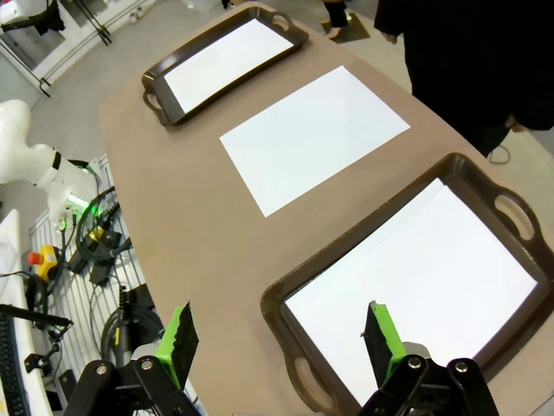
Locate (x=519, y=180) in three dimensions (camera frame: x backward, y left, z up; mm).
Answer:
(-1111, -1139, 172)

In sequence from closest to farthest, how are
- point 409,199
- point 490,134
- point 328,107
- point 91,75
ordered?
point 409,199
point 328,107
point 490,134
point 91,75

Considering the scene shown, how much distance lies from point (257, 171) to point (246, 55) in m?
0.331

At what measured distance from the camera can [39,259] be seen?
0.724m

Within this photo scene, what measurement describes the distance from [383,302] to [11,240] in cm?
113.6

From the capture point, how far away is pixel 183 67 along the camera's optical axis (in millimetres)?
748

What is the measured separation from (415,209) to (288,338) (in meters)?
0.251

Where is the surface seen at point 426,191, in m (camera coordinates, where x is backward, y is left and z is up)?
(-0.413, -0.223, 0.038)

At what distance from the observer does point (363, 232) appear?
423 mm

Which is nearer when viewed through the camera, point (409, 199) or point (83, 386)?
point (83, 386)

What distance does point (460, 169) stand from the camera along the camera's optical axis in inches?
15.83

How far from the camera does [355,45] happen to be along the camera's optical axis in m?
1.824

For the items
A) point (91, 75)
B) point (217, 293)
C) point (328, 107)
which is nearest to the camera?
point (217, 293)

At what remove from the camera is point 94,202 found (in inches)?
30.62

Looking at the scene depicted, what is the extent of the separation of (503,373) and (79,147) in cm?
272.4

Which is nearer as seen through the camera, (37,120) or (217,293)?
(217,293)

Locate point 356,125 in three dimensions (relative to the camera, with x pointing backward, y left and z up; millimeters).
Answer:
(-508, -146, 158)

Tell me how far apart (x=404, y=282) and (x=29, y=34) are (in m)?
4.111

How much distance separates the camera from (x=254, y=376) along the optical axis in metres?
0.409

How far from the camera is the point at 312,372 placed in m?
0.378

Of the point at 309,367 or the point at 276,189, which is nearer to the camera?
the point at 309,367

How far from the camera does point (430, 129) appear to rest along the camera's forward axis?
45.8 centimetres

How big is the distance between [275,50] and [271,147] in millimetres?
274
